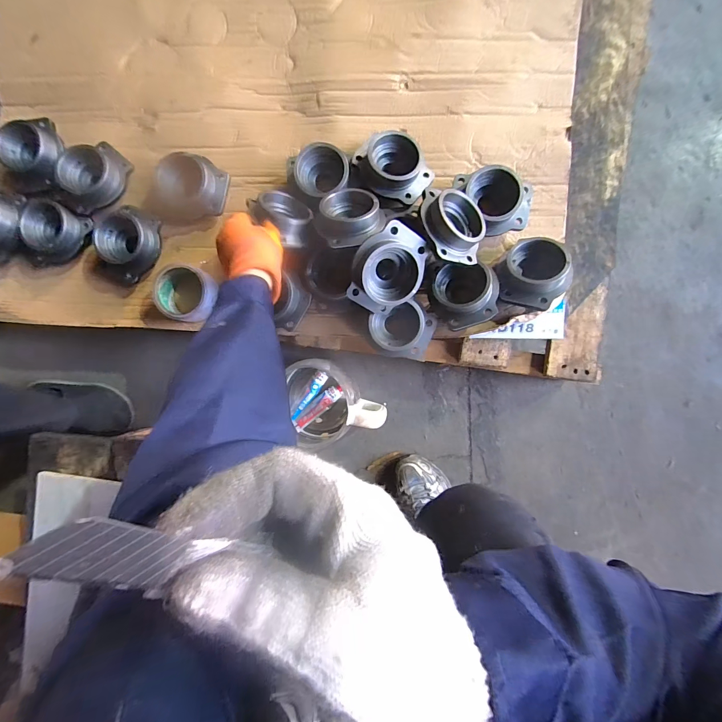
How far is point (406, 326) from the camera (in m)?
0.51
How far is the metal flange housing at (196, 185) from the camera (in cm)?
56.1
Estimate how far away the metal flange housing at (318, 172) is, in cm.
54.4
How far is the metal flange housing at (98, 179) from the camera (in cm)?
56.6
